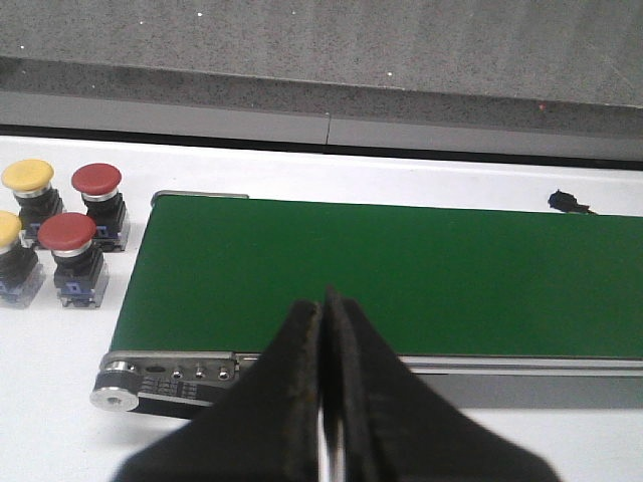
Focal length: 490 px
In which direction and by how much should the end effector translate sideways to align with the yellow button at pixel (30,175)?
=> Left 23.3 cm.
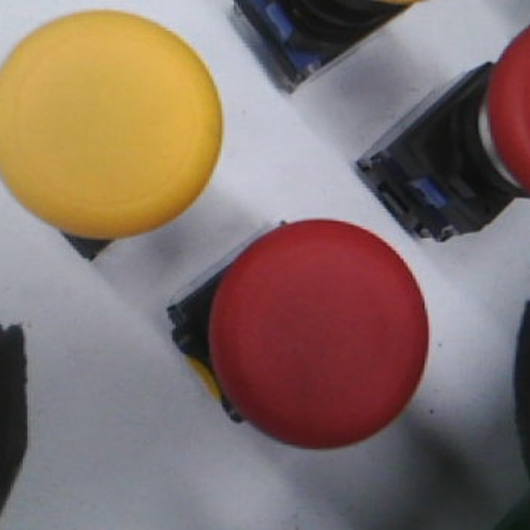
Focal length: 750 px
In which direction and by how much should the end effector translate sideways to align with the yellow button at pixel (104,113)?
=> Left 2.7 cm.
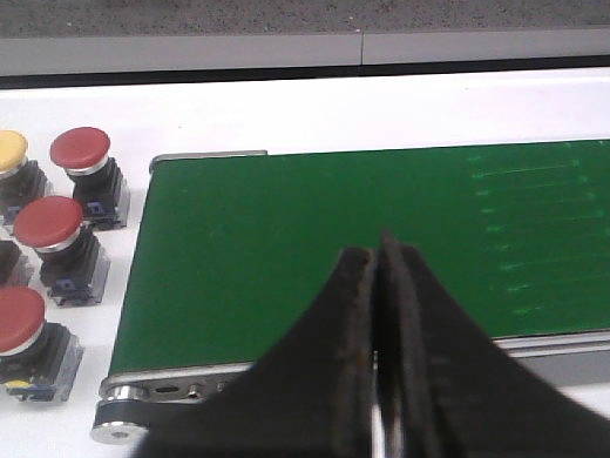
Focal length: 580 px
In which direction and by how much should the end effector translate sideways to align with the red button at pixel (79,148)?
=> Left 19.7 cm.
